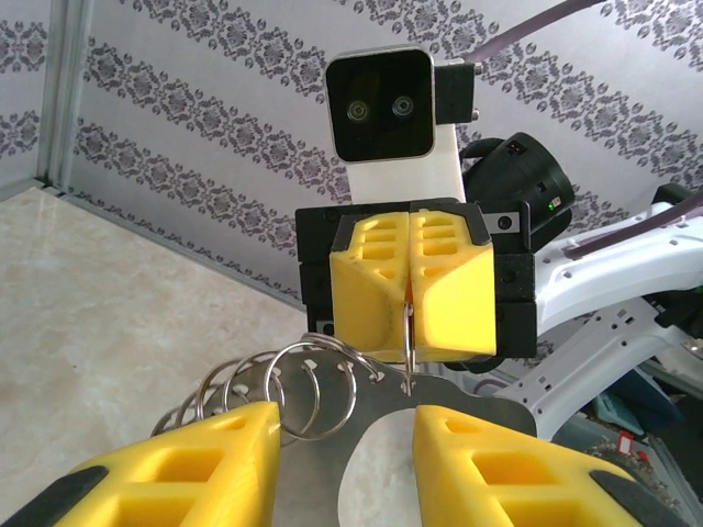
Need depth of the spot at pixel x=190, y=172 from the camera.
Answer: roughly 74.6 centimetres
Need depth of the spot at pixel x=68, y=238 from the camera.
Answer: roughly 63.5 centimetres
Need depth of the spot at pixel x=145, y=47 from the camera.
Answer: roughly 65.8 centimetres
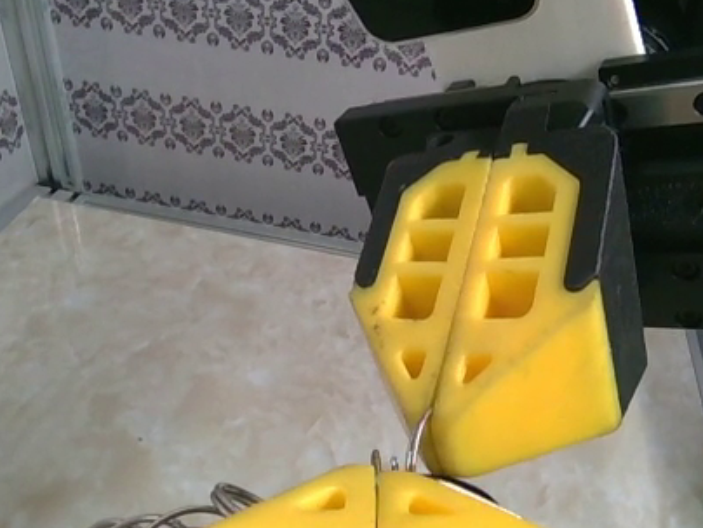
Need depth of the spot at pixel x=218, y=241 from the camera.
Answer: roughly 73.3 centimetres
Need depth of the spot at pixel x=696, y=495 from the camera.
Answer: roughly 50.9 centimetres
Need depth of the spot at pixel x=187, y=399 from the camera.
Answer: roughly 56.0 centimetres
